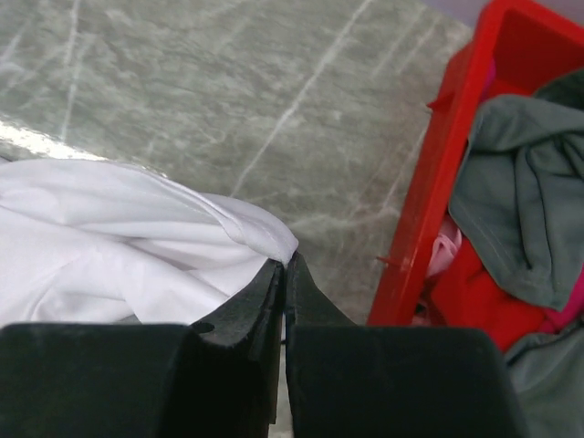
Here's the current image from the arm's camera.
What depth would a depth sensor at the camera report for point x=541, y=160? Reply in plain English. Answer: The camera is 27.5 centimeters from point x=541, y=160.
Taking depth into account, what's the distance between point x=124, y=237 and point x=420, y=217? Reply in plain English. Answer: approx 20.7 centimeters
If you measured straight from point x=375, y=159 to point x=106, y=247 with a ruler, what would you get? Reply in plain English. Answer: Somewhere around 22.8 centimeters.
What's nearer the camera in this picture, point x=474, y=156 or point x=124, y=237? Reply in plain English. Answer: Point x=124, y=237 is closer.
